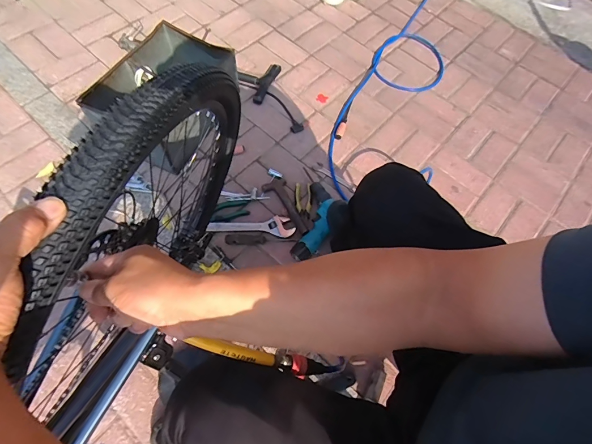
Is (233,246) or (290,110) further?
(290,110)

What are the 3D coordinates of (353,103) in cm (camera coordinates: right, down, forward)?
(20.4, -42.3, 117.3)

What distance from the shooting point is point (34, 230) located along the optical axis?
0.22 m

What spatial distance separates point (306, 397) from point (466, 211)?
85.3 cm

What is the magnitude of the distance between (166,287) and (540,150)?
129.8cm

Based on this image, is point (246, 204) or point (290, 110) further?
point (290, 110)

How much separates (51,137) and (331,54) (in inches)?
39.09

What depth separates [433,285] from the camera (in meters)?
0.29

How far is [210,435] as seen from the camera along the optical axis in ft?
1.06

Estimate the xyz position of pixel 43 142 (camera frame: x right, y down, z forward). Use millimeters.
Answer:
(-762, -241, 994)

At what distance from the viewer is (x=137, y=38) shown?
120.3 cm

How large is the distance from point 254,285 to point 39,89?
4.025 ft

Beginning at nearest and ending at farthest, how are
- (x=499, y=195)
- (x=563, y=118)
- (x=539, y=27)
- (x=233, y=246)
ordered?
(x=233, y=246)
(x=499, y=195)
(x=563, y=118)
(x=539, y=27)

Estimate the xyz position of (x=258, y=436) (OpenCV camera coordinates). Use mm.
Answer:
(-38, 212, 326)

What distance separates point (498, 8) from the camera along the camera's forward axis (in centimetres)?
141.6

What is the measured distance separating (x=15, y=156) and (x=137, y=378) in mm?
755

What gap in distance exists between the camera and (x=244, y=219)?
0.95m

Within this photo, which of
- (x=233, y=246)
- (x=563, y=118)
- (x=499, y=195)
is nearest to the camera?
(x=233, y=246)

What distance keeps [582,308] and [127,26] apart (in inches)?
59.73

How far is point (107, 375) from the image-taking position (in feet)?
1.69

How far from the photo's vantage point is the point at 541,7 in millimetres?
1396

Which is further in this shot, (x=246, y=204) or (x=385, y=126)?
(x=385, y=126)

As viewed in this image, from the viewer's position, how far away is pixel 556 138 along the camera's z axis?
114.6 cm
